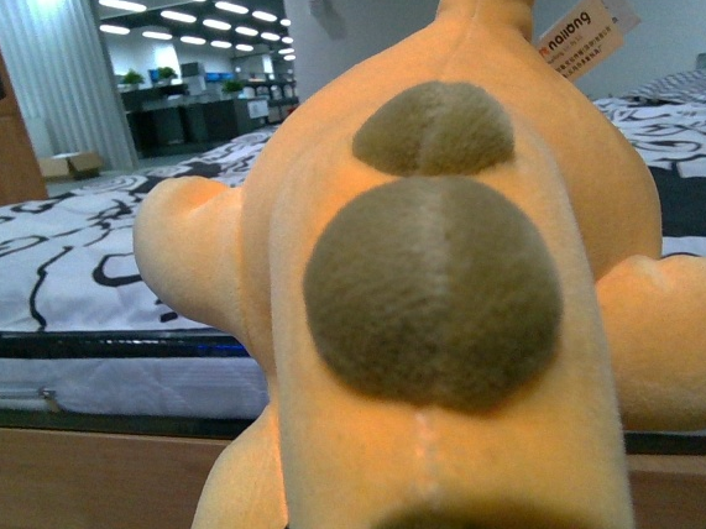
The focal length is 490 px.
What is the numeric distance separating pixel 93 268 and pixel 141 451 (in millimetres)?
159

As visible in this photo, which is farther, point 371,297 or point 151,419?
point 151,419

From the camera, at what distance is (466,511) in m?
0.081

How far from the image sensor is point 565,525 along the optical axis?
0.267ft

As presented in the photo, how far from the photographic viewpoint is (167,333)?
36.1cm

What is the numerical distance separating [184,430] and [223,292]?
285 mm

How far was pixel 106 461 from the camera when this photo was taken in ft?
1.309

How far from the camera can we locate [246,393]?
1.150 feet

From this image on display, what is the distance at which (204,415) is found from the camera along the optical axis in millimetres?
367

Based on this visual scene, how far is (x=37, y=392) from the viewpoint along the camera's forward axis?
1.305 ft

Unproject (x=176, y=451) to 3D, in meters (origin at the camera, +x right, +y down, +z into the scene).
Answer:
(-0.135, 0.143, 0.376)

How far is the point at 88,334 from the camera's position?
0.378 metres

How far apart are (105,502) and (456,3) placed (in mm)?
456

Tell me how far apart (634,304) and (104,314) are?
378mm

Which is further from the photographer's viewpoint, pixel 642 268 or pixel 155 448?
pixel 155 448

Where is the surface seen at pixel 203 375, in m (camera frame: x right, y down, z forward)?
(-0.107, 0.080, 0.356)

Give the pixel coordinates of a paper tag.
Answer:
[587,30]

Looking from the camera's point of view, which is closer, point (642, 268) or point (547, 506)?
point (547, 506)
